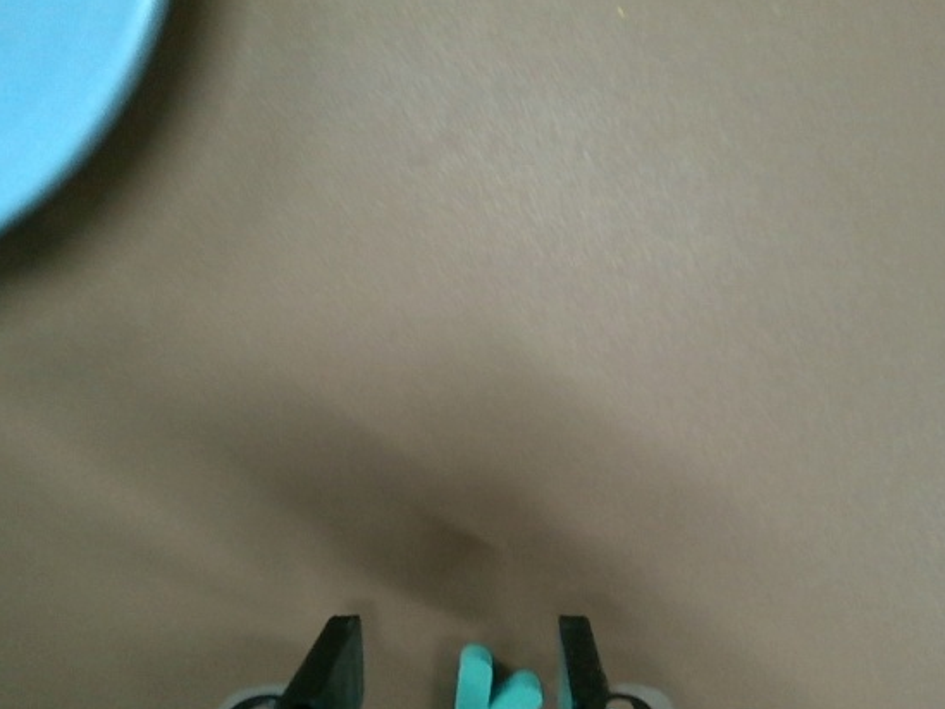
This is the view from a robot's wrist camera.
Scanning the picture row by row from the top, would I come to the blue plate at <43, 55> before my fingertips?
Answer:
Yes.
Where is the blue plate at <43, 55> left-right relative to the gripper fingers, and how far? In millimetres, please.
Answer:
Best guess: 95 mm to the left.
